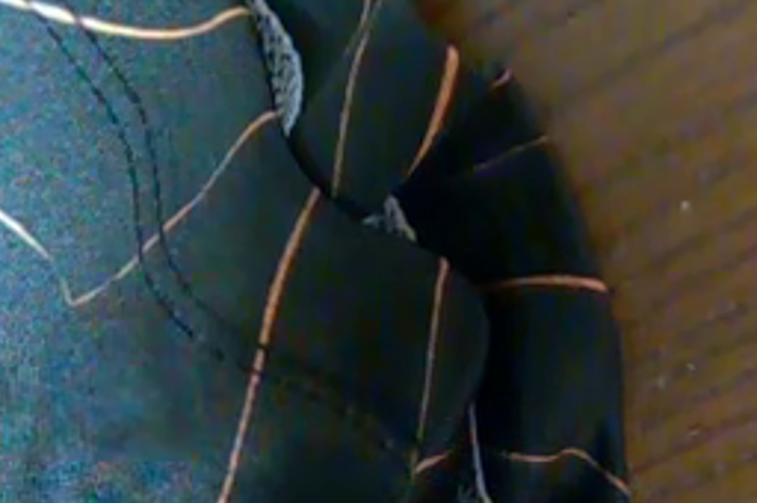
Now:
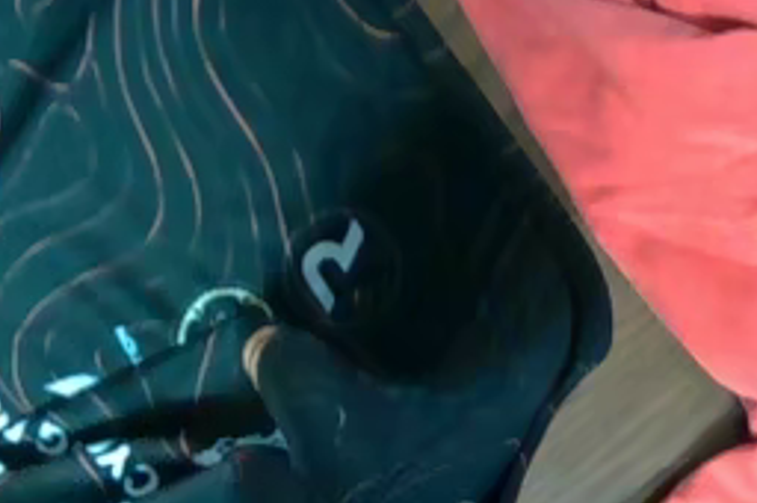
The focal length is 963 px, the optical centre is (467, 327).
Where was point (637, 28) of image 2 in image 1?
out of view
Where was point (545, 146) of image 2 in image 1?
out of view
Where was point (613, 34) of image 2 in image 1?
out of view
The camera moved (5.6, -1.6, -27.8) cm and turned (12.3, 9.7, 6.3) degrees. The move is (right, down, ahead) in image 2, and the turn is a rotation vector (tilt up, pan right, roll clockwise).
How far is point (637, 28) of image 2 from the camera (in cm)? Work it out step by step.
Same point in image 1: out of view, so can't triangulate
Estimated depth ≈ 34.5 cm
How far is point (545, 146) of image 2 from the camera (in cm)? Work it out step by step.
Same point in image 1: out of view, so can't triangulate
Estimated depth ≈ 37.0 cm
